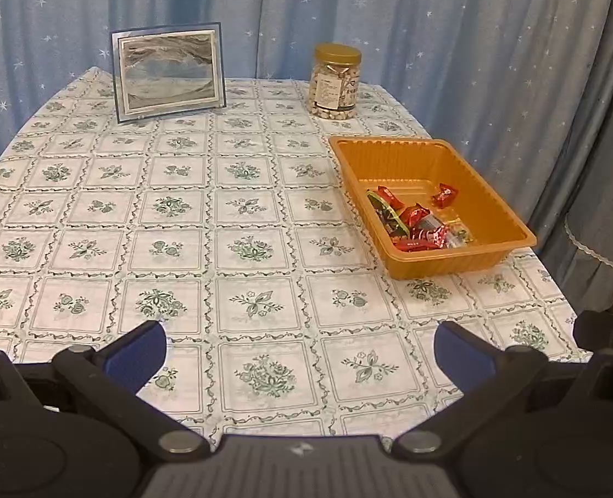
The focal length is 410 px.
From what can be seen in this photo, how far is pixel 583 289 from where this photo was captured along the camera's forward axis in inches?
52.51

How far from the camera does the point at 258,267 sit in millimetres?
471

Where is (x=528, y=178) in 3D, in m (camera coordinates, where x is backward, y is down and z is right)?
(-1.386, -0.257, 0.848)

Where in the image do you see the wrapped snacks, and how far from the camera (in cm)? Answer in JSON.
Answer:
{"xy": [413, 220], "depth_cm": 52.6}

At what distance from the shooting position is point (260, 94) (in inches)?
34.22

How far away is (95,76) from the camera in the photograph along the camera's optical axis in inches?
32.84

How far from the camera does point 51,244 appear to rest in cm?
44.5

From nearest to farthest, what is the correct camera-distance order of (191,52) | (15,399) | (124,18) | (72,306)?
(15,399), (72,306), (191,52), (124,18)

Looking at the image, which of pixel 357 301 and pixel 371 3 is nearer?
pixel 357 301

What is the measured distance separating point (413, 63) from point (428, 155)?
59.9 cm

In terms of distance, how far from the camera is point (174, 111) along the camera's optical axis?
2.378 ft

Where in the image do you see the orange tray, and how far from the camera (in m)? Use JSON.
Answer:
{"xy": [503, 212], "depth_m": 0.513}

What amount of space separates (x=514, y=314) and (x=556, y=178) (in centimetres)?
122.7

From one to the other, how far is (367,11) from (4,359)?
1.07 meters

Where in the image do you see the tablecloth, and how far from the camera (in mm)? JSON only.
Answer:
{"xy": [180, 229], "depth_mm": 502}

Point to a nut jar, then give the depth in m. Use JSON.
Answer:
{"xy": [336, 80], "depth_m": 0.755}

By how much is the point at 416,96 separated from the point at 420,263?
88.5cm

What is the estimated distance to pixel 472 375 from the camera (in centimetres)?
10.9

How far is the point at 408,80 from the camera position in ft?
3.70

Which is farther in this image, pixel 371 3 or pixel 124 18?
pixel 371 3

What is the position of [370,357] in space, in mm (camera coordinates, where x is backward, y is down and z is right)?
(-394, 107, 63)
